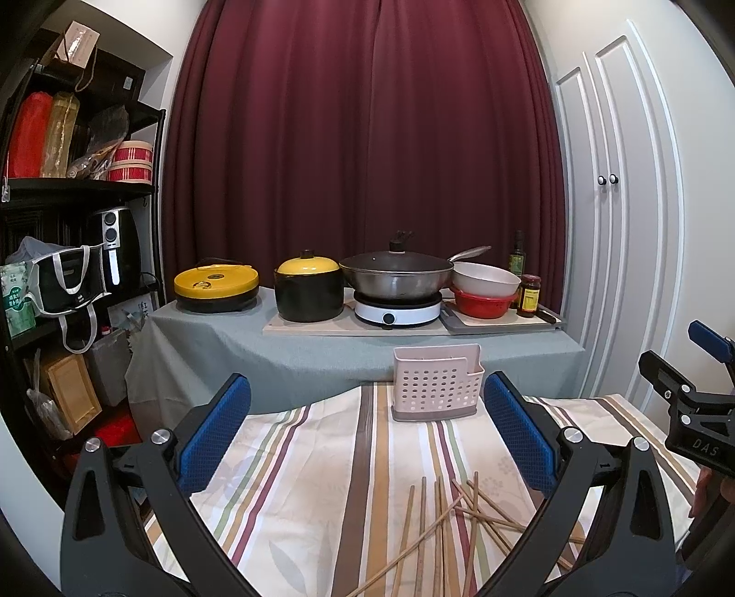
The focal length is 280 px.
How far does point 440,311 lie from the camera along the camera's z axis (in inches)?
34.03

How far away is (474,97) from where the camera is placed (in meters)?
0.940

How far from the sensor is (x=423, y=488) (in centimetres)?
36.9

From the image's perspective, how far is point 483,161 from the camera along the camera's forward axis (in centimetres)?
103.5

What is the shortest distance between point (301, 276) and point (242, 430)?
1.427 ft

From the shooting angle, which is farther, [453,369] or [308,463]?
[453,369]

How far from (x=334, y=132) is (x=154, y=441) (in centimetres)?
120.7

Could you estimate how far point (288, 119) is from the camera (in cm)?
101.9

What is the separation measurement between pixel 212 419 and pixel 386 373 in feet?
2.108

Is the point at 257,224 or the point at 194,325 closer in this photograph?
the point at 194,325

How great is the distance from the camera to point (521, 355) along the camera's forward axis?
2.181 feet

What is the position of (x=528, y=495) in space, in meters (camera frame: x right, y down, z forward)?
(0.262, 0.322, 0.315)

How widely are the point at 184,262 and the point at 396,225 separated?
0.962 meters

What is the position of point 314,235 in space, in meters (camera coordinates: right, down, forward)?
(-0.222, -0.256, 1.162)

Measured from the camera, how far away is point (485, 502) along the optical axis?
323 mm

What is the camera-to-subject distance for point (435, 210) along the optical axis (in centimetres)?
112.3

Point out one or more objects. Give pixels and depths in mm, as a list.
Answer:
- black pot (310, 287): 779 mm
- induction hob (398, 312): 723 mm
- grey-covered counter (322, 349): 712 mm
- pale perforated utensil holder (437, 384): 528 mm
- striped tablecloth (313, 469): 414 mm

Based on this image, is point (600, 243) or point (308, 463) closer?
point (308, 463)
